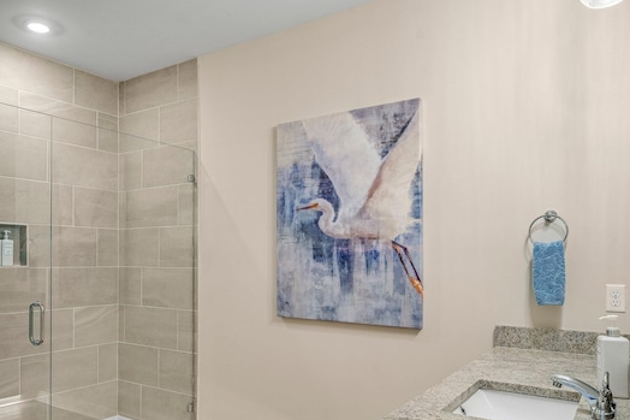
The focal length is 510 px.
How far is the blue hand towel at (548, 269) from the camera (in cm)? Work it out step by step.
Endpoints: (548, 241), (548, 306)
Physical size ≈ 26.1 cm
Apparent size = 306 - 241 = 65 px
Distance = focal length * physical size / apparent size = 510 * 26.1 / 65 = 204.8 cm
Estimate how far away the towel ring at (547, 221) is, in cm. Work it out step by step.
Endpoints: (528, 228), (568, 227)
Physical size ≈ 17.0 cm
Apparent size = sqrt((568 - 528)^2 + (228 - 227)^2) = 40 px
Distance = focal length * physical size / apparent size = 510 * 17.0 / 40 = 216.8 cm
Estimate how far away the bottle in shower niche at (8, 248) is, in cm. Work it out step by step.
Endpoints: (7, 229), (7, 266)
Physical size ≈ 18.2 cm
Apparent size = 266 - 229 = 37 px
Distance = focal length * physical size / apparent size = 510 * 18.2 / 37 = 250.9 cm
